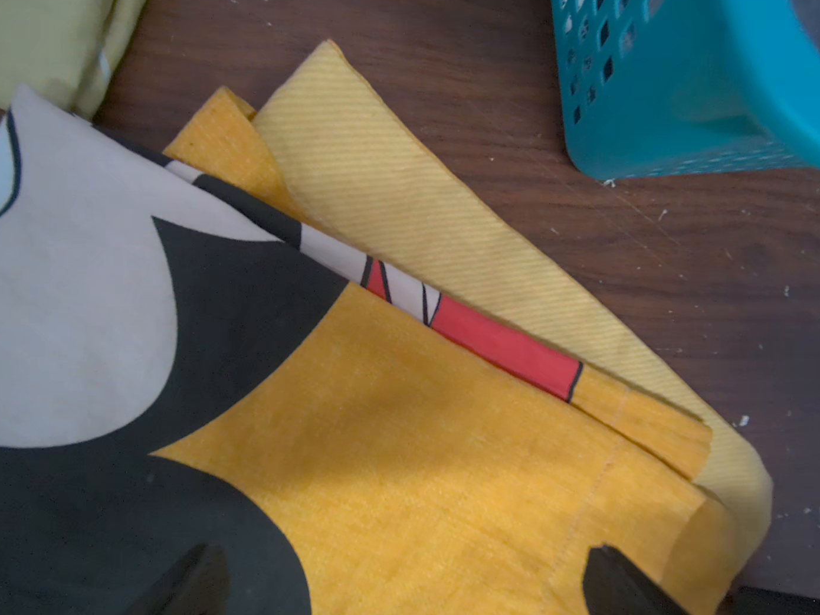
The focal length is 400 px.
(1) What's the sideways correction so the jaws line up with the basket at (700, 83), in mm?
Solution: 68 millimetres to the right to line up with the basket at (700, 83).
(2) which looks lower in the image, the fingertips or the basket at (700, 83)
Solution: In the image, the fingertips appear lower than the basket at (700, 83).
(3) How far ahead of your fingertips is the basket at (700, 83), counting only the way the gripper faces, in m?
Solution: Close to 0.041 metres.
